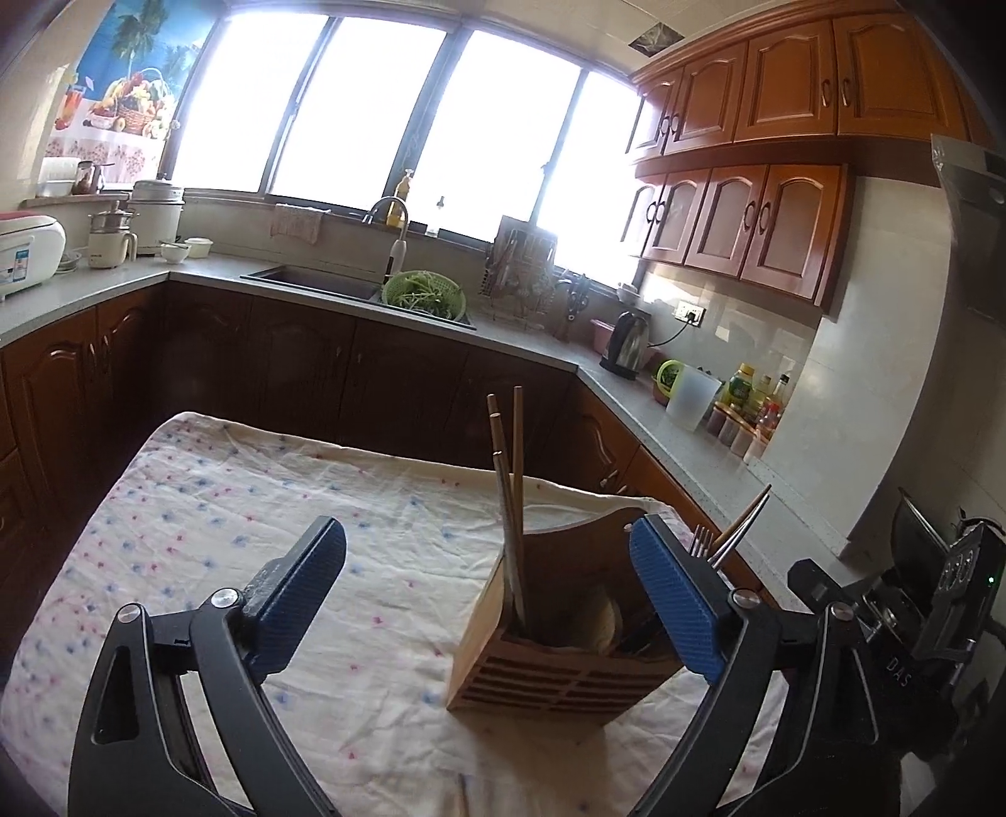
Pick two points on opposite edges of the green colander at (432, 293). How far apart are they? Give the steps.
True size ≈ 30.4 cm
Edge pixels: (386, 282), (466, 301)
Size in the image = √((466 - 386)² + (301 - 282)²) = 82 px
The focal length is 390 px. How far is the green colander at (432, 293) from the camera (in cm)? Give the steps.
Distance from the camera = focal length · true size / size in the image = 390 · 30.4 / 82 = 144.6 cm
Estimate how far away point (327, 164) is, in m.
1.470
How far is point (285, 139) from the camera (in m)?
1.352
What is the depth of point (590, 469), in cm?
104.6
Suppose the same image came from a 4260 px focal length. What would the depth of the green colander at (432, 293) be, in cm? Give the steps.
Distance from the camera = focal length · true size / size in the image = 4260 · 30.4 / 82 = 1579.3 cm
